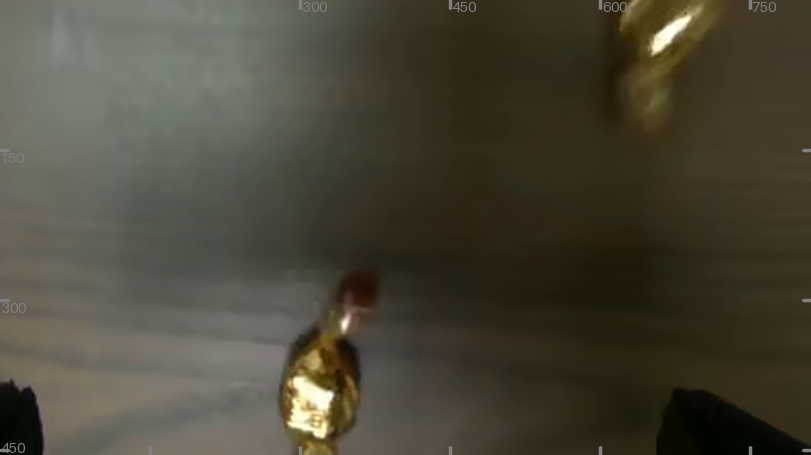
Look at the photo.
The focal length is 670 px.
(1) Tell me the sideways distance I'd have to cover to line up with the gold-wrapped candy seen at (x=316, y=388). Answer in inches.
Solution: left 0.5
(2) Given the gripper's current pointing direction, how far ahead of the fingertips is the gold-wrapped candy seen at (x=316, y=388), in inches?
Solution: 2.1
